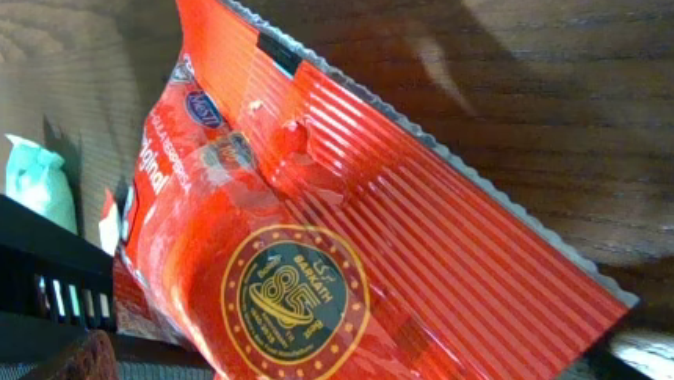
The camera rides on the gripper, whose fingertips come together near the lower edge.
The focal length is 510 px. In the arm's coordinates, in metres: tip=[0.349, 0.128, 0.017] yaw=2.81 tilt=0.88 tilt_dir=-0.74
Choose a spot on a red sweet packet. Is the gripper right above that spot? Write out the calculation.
Red sweet packet: pixel (384, 305)
Spot straight below the gripper: (312, 363)
Gap right in the picture: about 0.010 m
Gap up in the picture: about 0.012 m
Picture right, in the arm's axes = (cos(yaw), sin(yaw)) = (cos(2.81), sin(2.81)) = (-0.946, 0.326)
Picture up, in the arm's axes = (-sin(yaw), cos(yaw)) = (-0.326, -0.946)
Move = gap right * picture right + gap up * picture up = 0.010 * (-0.946, 0.326) + 0.012 * (-0.326, -0.946) = (-0.013, -0.008) m
Target = tip + move = (0.349, 0.128) + (-0.013, -0.008) = (0.336, 0.120) m
Distance to move = sqrt((-0.013)^2 + (-0.008)^2) = 0.015 m
Lined up (within 0.02 m)? 0.015 < 0.02, so yes
